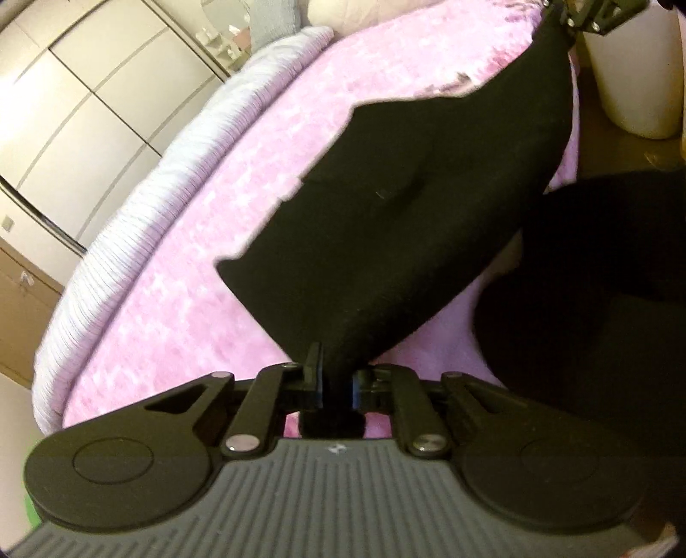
> Could you check if the spot at [79, 338] is closer to the camera than 40 cm?
no
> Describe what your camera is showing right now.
My gripper is holding a piece of black fabric over a bed with a pink cover, while another gripper is partly visible at the top right.
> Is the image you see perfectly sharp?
No, it looks somewhat soft and blurry, with a bright glare at the upper left.
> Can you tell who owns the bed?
No, I can't tell that from the photo.
